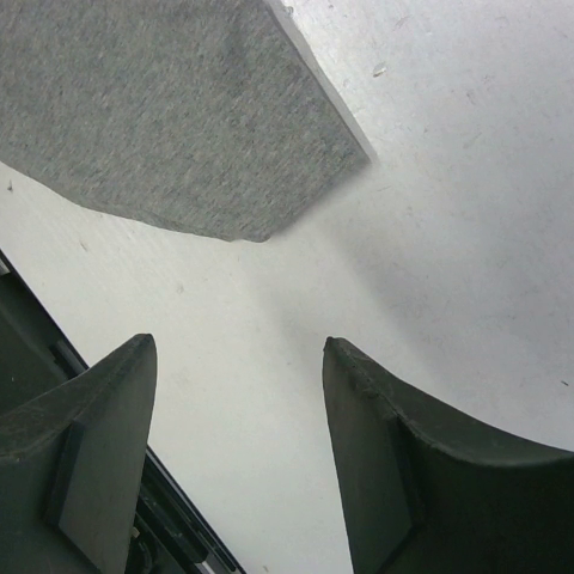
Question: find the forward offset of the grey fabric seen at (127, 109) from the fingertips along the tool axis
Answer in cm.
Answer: Depth-wise, along the approach, the grey fabric seen at (127, 109) lies in front of the fingers by 11.9cm.

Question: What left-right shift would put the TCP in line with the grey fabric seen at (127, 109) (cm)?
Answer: Compared with the fingertips, the grey fabric seen at (127, 109) sits off to the side by 4.8cm to the left.

